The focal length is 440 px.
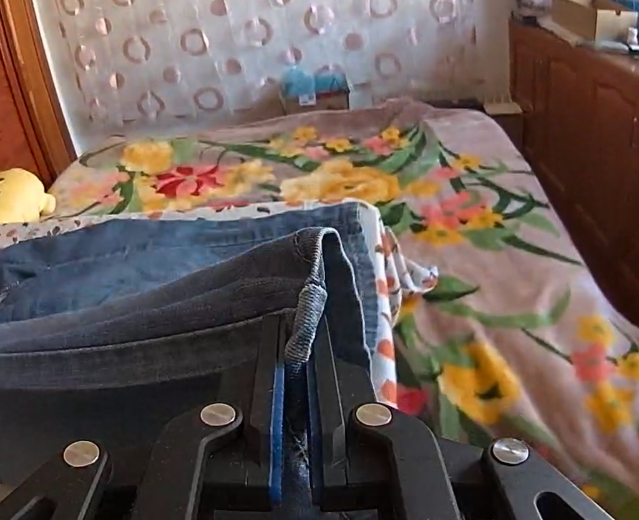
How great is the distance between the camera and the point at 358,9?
186.1 cm

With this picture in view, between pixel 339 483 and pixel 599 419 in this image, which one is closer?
pixel 339 483

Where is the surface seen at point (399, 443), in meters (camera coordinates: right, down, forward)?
(0.013, 0.030, 0.069)

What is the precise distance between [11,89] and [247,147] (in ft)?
2.788

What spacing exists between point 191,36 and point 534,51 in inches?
62.49

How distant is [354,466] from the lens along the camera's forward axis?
0.227 feet

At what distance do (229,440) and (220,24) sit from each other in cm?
219.4

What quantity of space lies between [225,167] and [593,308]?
40.76 inches

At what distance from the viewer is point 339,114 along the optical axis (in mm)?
1472

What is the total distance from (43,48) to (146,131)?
77.2 centimetres

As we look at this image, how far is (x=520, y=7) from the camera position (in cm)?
173.4

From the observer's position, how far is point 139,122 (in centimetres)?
218.5

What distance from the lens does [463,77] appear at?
78.54 inches

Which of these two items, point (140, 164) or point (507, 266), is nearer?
point (507, 266)

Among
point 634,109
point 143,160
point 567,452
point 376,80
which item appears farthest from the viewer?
point 376,80

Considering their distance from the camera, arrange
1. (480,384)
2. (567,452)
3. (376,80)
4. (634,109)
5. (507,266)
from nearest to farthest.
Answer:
(567,452)
(480,384)
(507,266)
(634,109)
(376,80)

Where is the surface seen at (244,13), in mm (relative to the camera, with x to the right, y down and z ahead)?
(-340, -1139, 1876)

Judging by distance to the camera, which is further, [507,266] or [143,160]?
[143,160]

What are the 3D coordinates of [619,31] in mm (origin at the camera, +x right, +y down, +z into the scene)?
(1083, -769, 1195)

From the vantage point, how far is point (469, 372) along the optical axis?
614 mm

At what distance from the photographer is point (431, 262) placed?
83.0 centimetres

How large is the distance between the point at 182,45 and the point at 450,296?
6.063 ft

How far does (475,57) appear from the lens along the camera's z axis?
1.937 metres
